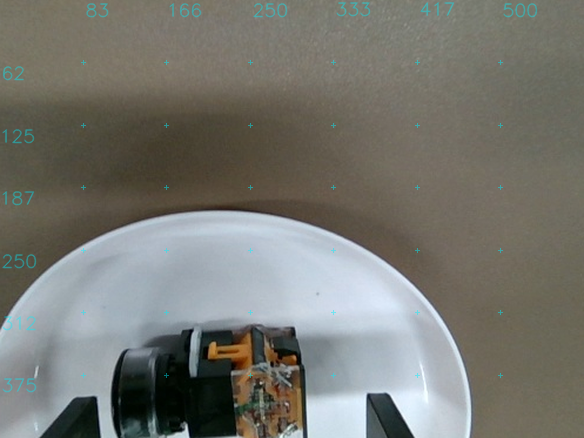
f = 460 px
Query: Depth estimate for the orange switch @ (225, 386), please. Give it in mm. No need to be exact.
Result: 149 mm
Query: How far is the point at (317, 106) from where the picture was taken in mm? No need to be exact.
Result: 154 mm
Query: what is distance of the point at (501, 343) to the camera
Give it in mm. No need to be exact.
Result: 185 mm
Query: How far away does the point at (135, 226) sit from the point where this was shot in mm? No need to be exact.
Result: 142 mm
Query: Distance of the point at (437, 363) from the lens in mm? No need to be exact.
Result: 173 mm
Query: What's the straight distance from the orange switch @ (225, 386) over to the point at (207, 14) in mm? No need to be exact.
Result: 121 mm
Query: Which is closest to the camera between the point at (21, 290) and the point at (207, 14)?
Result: the point at (207, 14)
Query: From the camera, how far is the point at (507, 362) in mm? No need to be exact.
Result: 188 mm
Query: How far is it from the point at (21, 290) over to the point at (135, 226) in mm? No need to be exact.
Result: 65 mm
